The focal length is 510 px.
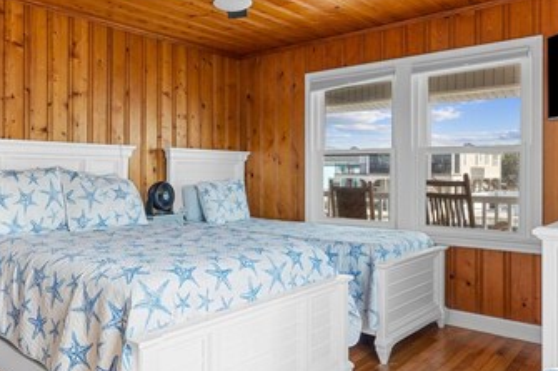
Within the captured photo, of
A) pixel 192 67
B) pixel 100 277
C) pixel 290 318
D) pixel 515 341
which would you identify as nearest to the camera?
pixel 100 277

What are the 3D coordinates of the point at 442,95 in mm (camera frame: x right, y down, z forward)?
(1239, -707, 4223)

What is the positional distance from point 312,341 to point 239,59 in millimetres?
3455

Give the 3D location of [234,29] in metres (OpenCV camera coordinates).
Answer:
(-0.40, -1.33, 4.31)

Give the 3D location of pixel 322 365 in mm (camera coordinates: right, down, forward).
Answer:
(196, 880, 2596)

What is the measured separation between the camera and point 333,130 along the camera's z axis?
482 cm

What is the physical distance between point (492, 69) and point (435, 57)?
39 centimetres

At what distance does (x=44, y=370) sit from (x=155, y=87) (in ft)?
9.38

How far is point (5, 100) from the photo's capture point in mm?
3275

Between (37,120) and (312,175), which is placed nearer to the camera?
(37,120)

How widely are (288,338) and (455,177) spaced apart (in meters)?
2.34

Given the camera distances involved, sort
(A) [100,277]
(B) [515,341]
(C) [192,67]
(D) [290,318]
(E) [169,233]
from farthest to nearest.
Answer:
(C) [192,67] > (B) [515,341] > (E) [169,233] > (D) [290,318] > (A) [100,277]

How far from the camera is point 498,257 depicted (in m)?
3.94

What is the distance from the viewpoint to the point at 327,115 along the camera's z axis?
4.86 m

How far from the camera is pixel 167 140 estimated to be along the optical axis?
452 cm

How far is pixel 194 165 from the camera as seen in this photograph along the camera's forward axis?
4.71 meters

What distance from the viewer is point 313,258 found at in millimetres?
2592

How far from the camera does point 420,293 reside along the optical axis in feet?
12.0

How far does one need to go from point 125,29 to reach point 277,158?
6.17 ft

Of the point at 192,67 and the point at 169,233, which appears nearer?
the point at 169,233

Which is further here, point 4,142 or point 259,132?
point 259,132

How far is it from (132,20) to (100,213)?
1652 mm

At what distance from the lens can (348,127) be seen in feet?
15.5
